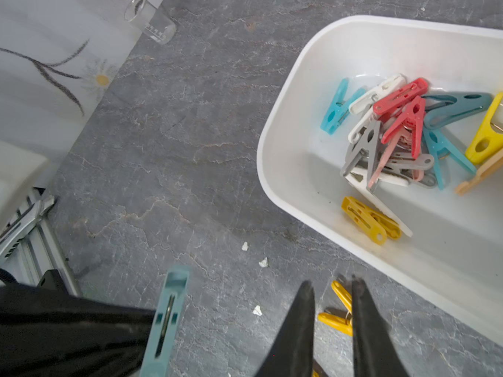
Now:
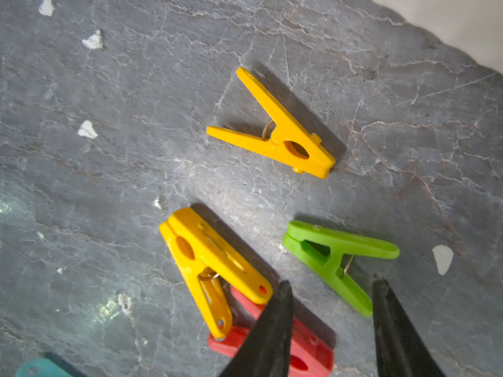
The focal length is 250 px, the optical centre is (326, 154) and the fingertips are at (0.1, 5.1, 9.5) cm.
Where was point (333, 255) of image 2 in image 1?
out of view
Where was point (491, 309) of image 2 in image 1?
out of view
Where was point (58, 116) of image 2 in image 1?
[244, 302]
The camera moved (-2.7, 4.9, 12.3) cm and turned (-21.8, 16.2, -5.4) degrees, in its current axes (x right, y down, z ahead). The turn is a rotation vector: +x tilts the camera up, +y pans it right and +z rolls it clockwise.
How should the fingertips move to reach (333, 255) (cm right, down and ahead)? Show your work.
In image 1: out of view, so can't triangulate
Depth: about 10.6 cm
Right of the camera: about 0.3 cm
Down from the camera: about 4.0 cm
From the fingertips = (right, down, depth) - fingertips = (0.3, 4.0, 10.6) - (0.1, 5.1, 9.5) = (0.2, -1.1, 1.1) cm
Would the fingertips close on that exact spot? maybe
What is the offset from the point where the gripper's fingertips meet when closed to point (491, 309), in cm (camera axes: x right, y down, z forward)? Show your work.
In image 1: out of view, so can't triangulate
Depth: about 10.9 cm
Right of the camera: about 7.1 cm
Down from the camera: about 6.3 cm
From the fingertips = (right, down, depth) - fingertips = (7.1, 6.3, 10.9) - (0.1, 5.1, 9.5) = (7.0, 1.2, 1.4) cm
Would the fingertips close on that exact spot? no
